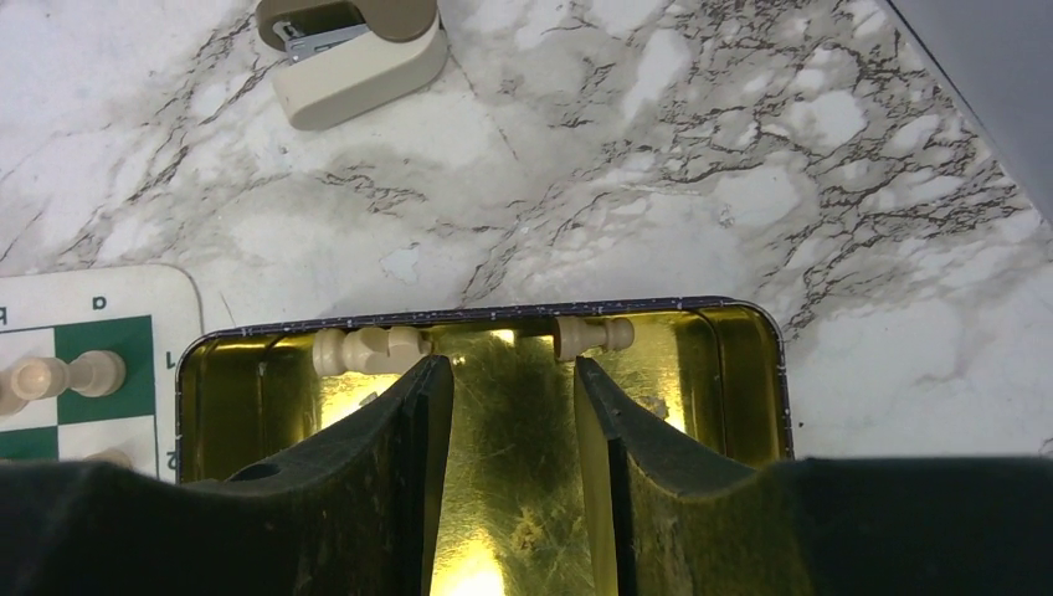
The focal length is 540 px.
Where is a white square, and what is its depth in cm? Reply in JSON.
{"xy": [126, 433], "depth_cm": 19.9}
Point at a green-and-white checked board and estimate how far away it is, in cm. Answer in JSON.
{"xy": [126, 311], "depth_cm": 20.2}
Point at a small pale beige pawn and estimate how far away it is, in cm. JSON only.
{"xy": [579, 335], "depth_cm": 18.5}
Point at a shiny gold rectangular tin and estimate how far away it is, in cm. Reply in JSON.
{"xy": [699, 366], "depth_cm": 19.9}
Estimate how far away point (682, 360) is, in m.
0.200
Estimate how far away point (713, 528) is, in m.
0.045
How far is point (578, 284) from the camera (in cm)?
20.5
